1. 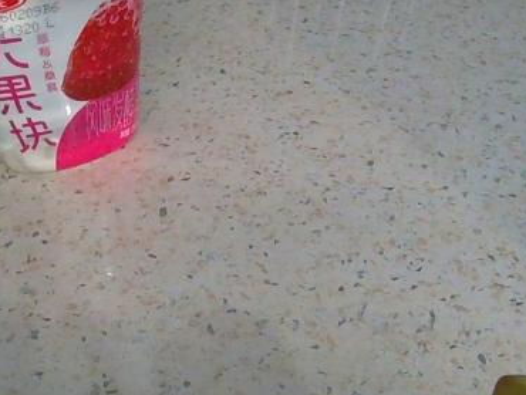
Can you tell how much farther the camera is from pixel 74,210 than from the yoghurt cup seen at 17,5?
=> 5.1 cm.
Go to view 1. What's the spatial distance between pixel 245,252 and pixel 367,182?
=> 6.7 cm.
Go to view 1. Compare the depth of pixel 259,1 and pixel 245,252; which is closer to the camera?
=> Pixel 245,252.
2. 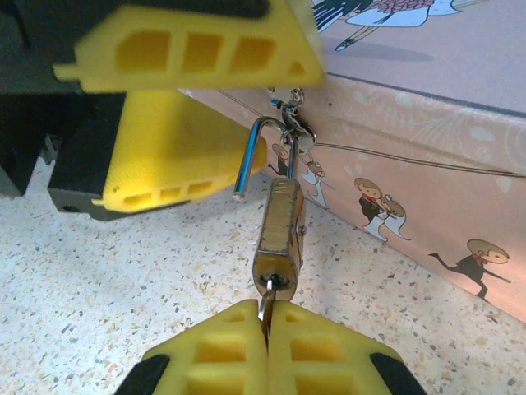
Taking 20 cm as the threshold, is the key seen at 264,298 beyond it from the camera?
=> No.
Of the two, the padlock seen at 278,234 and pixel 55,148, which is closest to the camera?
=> The padlock seen at 278,234.
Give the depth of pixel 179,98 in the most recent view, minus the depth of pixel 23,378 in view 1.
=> -4.2 cm.
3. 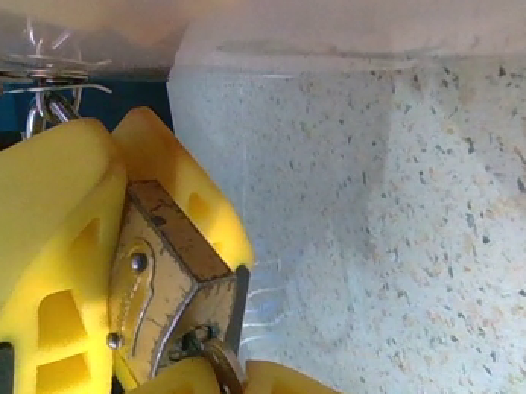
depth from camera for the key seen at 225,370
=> 8.7 cm.
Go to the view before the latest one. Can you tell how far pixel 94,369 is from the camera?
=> 15.5 cm.
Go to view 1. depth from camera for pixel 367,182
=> 24.5 cm.
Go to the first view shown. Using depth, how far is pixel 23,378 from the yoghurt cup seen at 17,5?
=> 12.0 cm.
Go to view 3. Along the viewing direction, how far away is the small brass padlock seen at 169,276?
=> 9.2 cm.
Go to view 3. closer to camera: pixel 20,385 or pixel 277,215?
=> Pixel 20,385.
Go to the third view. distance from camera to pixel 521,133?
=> 11.9 cm.
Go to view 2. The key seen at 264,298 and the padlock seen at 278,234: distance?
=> 1.8 cm.
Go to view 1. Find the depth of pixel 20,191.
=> 22.6 cm.
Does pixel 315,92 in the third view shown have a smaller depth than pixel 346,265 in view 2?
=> No.
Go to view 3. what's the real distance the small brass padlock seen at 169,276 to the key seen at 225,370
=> 1.6 cm.
